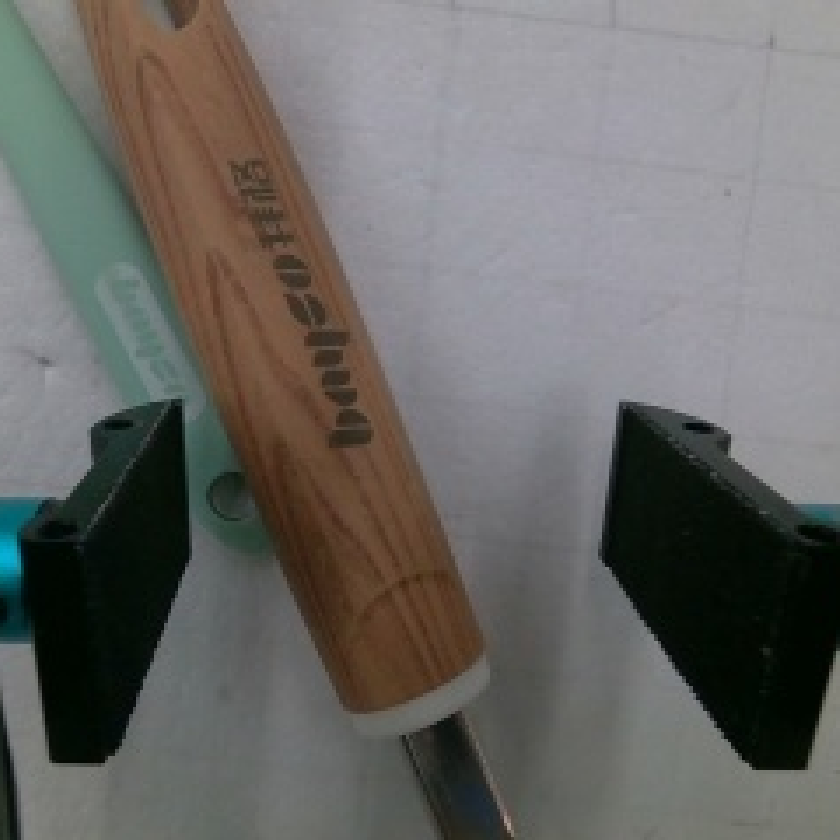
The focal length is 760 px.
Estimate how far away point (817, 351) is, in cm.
11.6
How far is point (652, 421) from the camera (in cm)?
8.4
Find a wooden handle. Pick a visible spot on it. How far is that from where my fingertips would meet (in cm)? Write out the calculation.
Where the fingertips would meet: pixel (391, 469), depth ≈ 11.4 cm
Wooden handle: pixel (271, 316), depth ≈ 9.4 cm
Forward = object depth - fingertip depth = 9.4 - 11.4 = -2.0 cm
Right of the fingertips ≈ -1.6 cm
Down from the fingertips ≈ -2.0 cm
Distance = sqrt(forward^2 + right^2 + down^2) = sqrt((-2.0)^2 + (-1.6)^2 + (-2.0)^2) = 3.2 cm
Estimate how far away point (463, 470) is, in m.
0.12
